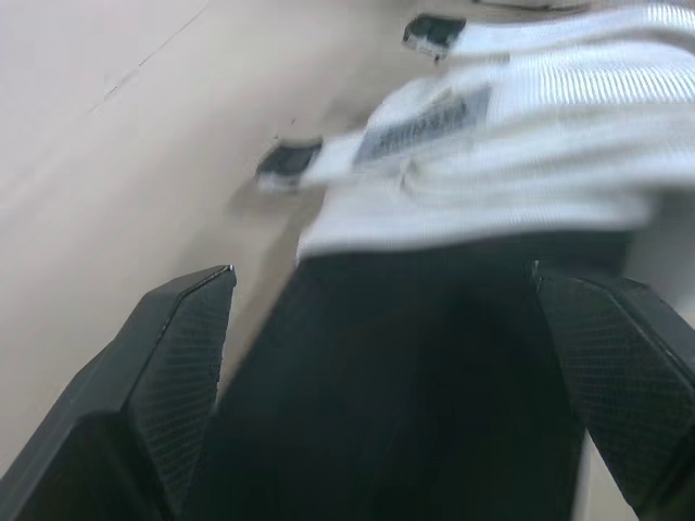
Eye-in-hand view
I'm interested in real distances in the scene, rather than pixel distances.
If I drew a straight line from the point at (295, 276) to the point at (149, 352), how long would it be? 6.8 cm
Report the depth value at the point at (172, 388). 6.5 cm
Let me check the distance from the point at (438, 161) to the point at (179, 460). 9.2 cm
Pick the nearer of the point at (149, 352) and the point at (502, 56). the point at (149, 352)
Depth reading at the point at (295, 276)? 12.8 cm
